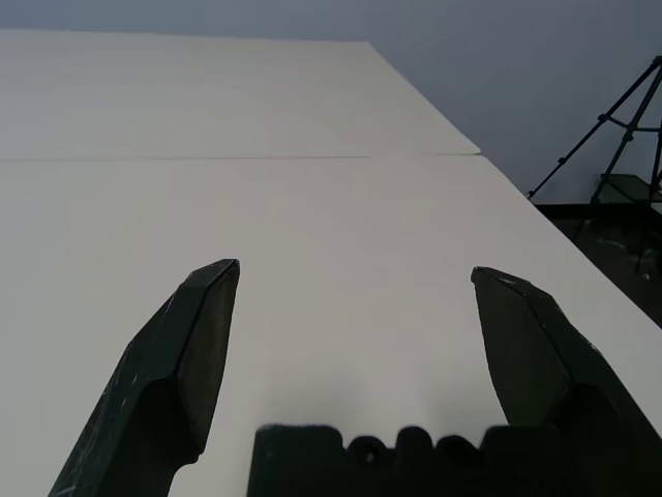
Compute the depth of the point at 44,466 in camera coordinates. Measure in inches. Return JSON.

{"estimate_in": 6.5}

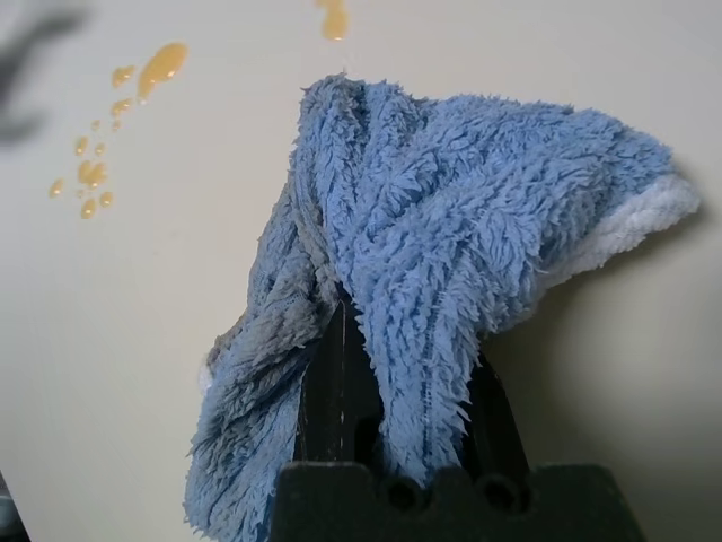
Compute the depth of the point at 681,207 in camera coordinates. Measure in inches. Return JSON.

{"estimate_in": 3.6}

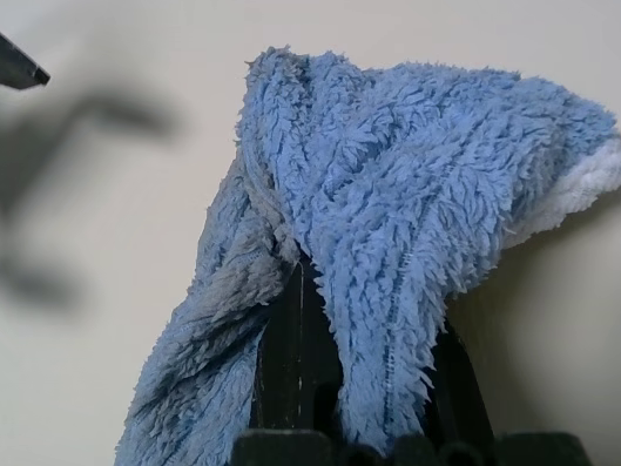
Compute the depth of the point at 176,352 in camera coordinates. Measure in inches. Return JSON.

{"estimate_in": 4.0}

